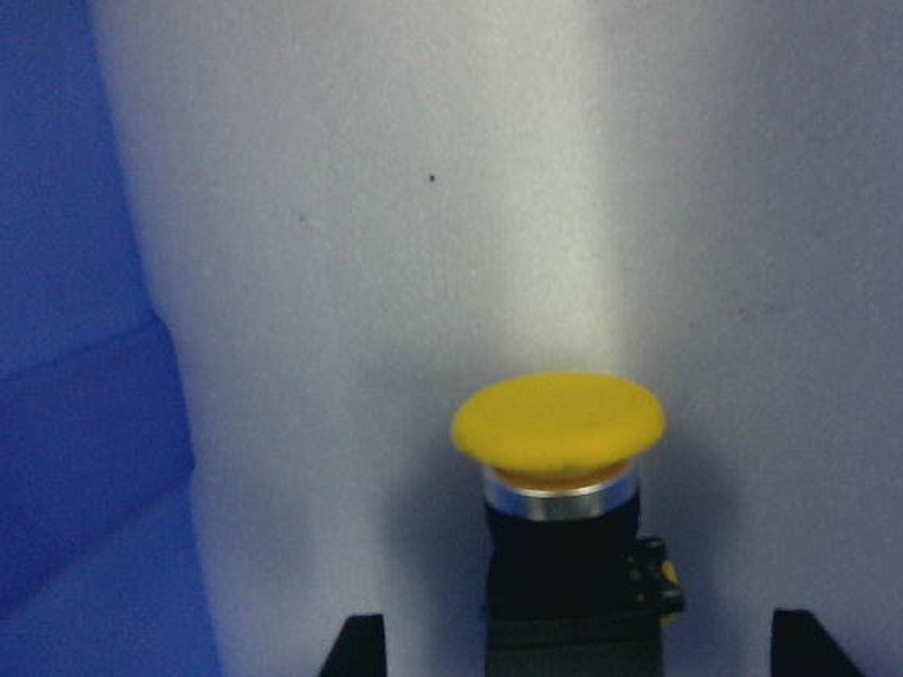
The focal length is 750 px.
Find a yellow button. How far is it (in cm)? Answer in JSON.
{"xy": [551, 425], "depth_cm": 13.5}
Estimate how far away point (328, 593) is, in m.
0.173
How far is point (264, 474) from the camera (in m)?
0.167
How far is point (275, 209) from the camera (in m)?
0.153
